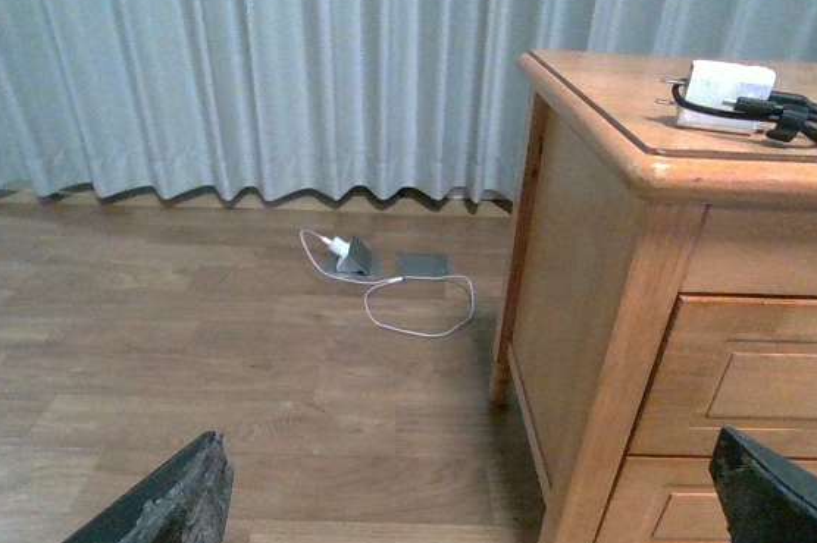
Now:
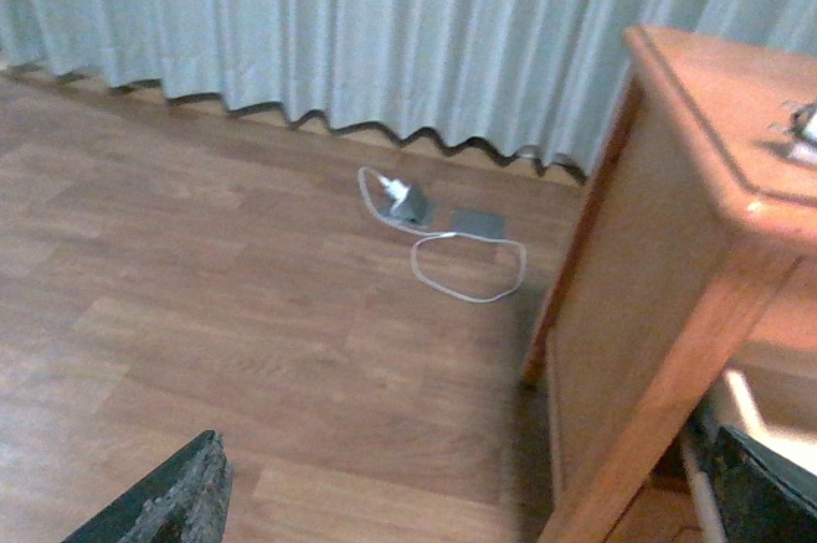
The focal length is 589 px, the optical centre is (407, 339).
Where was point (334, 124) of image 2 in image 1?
[268, 197]
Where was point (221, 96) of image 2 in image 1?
[153, 188]
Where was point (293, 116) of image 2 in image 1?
[227, 196]
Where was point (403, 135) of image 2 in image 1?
[336, 197]
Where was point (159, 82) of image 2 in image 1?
[90, 185]
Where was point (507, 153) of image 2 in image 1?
[438, 197]
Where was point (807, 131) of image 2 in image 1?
[687, 98]
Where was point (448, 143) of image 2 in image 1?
[381, 197]
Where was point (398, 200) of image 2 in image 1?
[343, 255]
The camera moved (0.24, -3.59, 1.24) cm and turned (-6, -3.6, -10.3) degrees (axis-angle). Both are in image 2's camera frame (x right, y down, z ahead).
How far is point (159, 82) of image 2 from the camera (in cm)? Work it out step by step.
Match in image 1: (90, 185)
Lens distortion: small
Without the rotation = (90, 185) rotated by (6, 3.6, 10.3) degrees = (163, 71)
Shift in y = 71 - 82 = -11 px
Pixels from centre = 71 - 339 = -268 px
Depth = (focal length * move down - pixels from centre * move ahead) / shift = (589 * (-3.59) - (-268) * 1.24) / (-11) = (-2114.51 - (-332.32)) / (-11) = -1782.19 / (-11) = 162.0 cm
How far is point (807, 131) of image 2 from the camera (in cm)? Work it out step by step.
Match in image 1: (687, 98)
Lens distortion: small
Without the rotation = (687, 98) rotated by (6, 3.6, 10.3) degrees = (797, 76)
Shift in y = 76 - 131 = -55 px
Pixels from centre = 76 - 339 = -263 px
Depth = (focal length * move down - pixels from centre * move ahead) / shift = (589 * (-3.59) - (-263) * 1.24) / (-55) = (-2114.51 - (-326.12)) / (-55) = -1788.39 / (-55) = 32.5 cm
